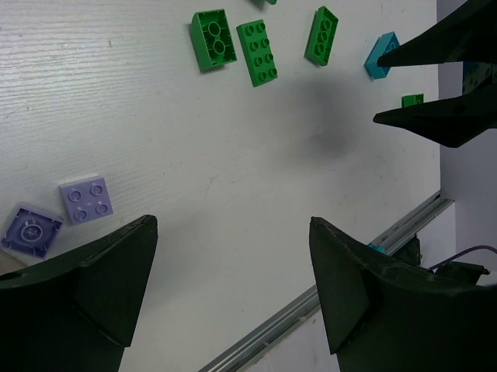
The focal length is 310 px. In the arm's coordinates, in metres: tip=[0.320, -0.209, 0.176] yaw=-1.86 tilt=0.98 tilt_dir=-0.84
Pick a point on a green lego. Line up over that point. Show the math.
Green lego: at (211, 35)
Where the gripper would land: (129, 194)
Gap right in the picture ≈ 0.070 m
Gap up in the picture ≈ 0.147 m
Picture right, in the arm's axes = (cos(yaw), sin(yaw)) = (cos(-1.86), sin(-1.86)) = (-0.285, -0.958)
Picture up, in the arm's axes = (-sin(yaw), cos(yaw)) = (0.958, -0.285)
Move = gap right · picture right + gap up · picture up = 0.070 · (-0.285, -0.958) + 0.147 · (0.958, -0.285) = (0.121, -0.109) m
Target = tip + move = (0.320, -0.209) + (0.121, -0.109) = (0.441, -0.318) m
Length of the move = √(0.121² + (-0.109)²) = 0.163 m
Lined up already (within 0.02 m)? 0.163 ≥ 0.02, so no
